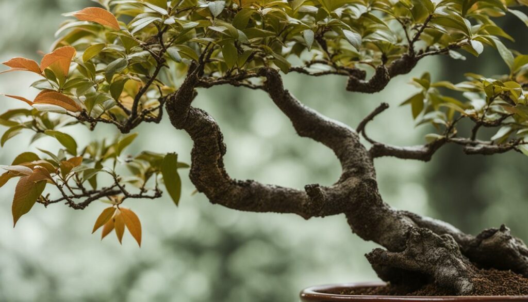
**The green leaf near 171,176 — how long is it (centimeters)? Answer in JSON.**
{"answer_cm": 3.7}

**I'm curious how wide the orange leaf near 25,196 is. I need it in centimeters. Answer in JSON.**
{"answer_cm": 1.5}

